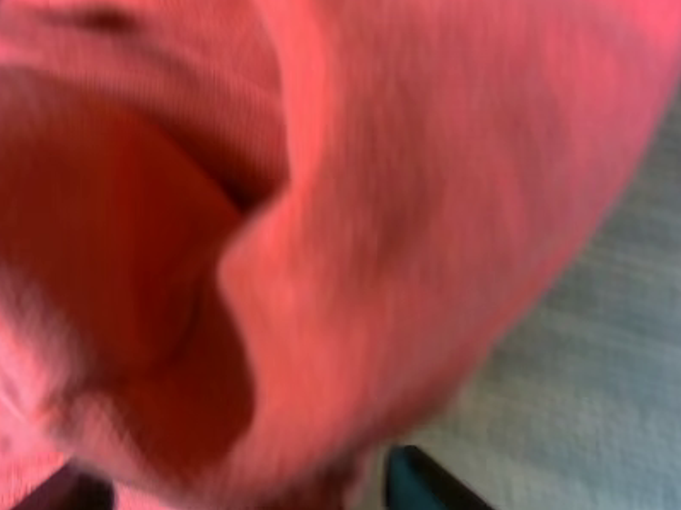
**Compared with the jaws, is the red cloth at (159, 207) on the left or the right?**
Left.

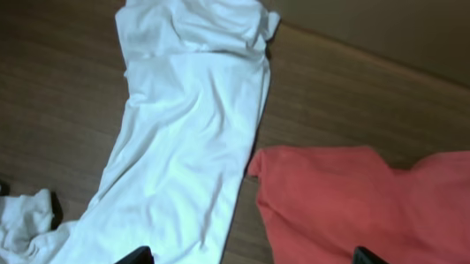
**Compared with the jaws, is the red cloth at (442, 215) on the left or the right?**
Right.

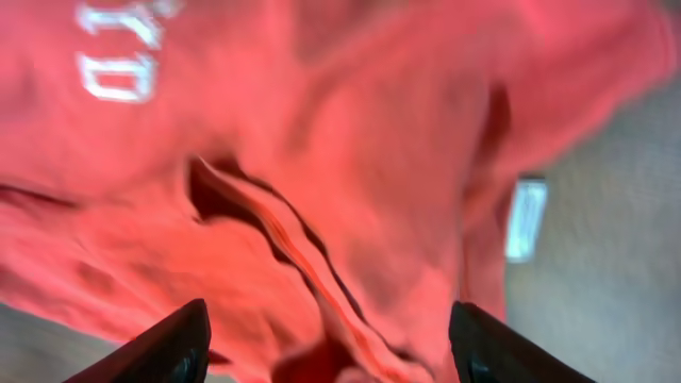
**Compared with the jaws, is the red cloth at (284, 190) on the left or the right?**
Left.

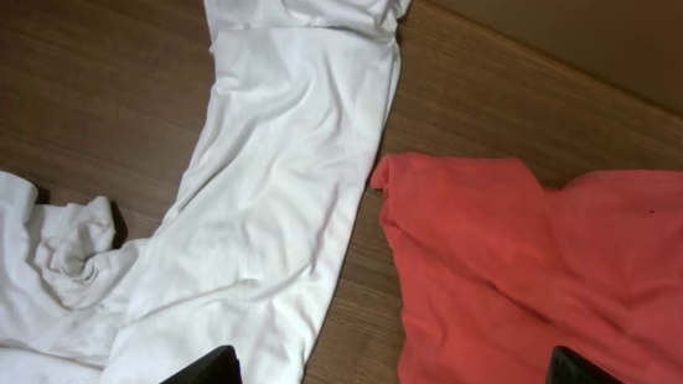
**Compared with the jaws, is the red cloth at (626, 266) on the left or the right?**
Right.

